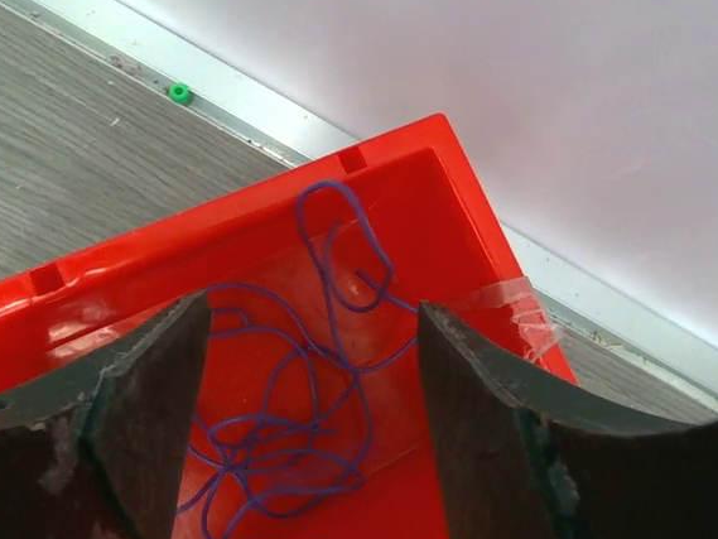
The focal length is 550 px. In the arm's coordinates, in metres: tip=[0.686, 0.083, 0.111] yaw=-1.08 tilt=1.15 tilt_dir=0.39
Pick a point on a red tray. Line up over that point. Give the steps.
Red tray: pixel (44, 316)
Going straight down, the gripper lands at: (274, 337)
Offset right in the image ≈ -0.071 m
Offset up in the image ≈ -0.002 m
Image right, in the arm's axes = (cos(yaw), sin(yaw)) = (cos(-1.08), sin(-1.08)) = (0.471, -0.882)
Image up, in the arm's axes = (-sin(yaw), cos(yaw)) = (0.882, 0.471)
Move = offset right · image right + offset up · image up = -0.071 · (0.471, -0.882) + (-0.002) · (0.882, 0.471) = (-0.035, 0.062) m
Target = tip + move = (0.686, 0.083) + (-0.035, 0.062) = (0.651, 0.145) m
Distance to move = √((-0.035)² + 0.062²) = 0.071 m
Lined up already (within 0.02 m)? 0.071 ≥ 0.02, so no
